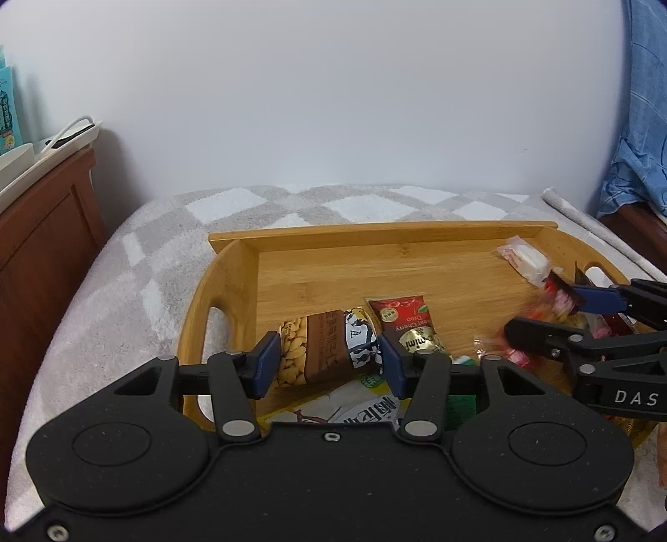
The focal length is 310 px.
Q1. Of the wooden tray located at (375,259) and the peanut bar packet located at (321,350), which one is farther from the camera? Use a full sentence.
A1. Of the two, the peanut bar packet located at (321,350) and the wooden tray located at (375,259), the farther is the wooden tray.

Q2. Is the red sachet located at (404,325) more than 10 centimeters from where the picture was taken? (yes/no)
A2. Yes

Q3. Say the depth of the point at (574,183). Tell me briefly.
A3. The depth at the point at (574,183) is 50.3 centimeters.

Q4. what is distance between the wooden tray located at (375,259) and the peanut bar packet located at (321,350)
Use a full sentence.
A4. The distance from the wooden tray located at (375,259) to the peanut bar packet located at (321,350) is 11.9 centimeters.

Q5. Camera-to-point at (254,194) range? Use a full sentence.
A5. From the viewpoint of this photo, the point at (254,194) is 40.1 centimeters away.

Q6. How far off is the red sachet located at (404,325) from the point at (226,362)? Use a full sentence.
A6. distance from the point at (226,362) to the red sachet located at (404,325) is roughly 12.4 centimeters

